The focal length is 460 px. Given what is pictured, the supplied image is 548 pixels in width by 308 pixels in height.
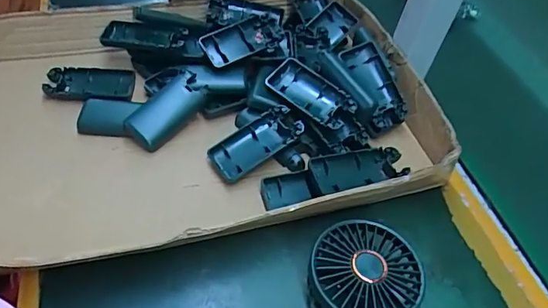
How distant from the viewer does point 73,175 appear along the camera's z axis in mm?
447

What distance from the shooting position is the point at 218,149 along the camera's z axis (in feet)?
1.487

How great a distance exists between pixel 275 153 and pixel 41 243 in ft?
0.716

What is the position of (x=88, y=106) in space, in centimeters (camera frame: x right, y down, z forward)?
(-19.4, -5.0, 46.9)

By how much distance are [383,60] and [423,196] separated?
15.7 centimetres

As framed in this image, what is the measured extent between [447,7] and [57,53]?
0.441 metres

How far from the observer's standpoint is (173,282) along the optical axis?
0.381m

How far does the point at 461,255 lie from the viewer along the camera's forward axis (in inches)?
16.62

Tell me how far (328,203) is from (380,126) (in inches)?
5.67

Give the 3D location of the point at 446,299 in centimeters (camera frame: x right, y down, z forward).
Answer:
(14.6, 12.2, 39.3)

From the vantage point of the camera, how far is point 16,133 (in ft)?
1.518

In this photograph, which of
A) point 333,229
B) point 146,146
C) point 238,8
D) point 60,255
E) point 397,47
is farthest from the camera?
point 238,8

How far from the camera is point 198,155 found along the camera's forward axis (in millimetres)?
451

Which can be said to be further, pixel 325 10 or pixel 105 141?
pixel 325 10

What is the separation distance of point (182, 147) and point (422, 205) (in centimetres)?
24.6

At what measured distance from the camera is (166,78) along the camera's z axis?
49.4 centimetres

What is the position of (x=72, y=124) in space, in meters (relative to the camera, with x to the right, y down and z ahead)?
(-0.213, -0.032, 0.475)

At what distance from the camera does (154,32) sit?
52.0 centimetres

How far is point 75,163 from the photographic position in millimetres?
454

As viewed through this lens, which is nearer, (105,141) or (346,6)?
(105,141)

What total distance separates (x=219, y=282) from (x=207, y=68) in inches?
9.42

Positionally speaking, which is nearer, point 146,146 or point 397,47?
point 146,146

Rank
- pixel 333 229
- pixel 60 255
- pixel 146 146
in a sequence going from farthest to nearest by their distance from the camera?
pixel 146 146, pixel 333 229, pixel 60 255
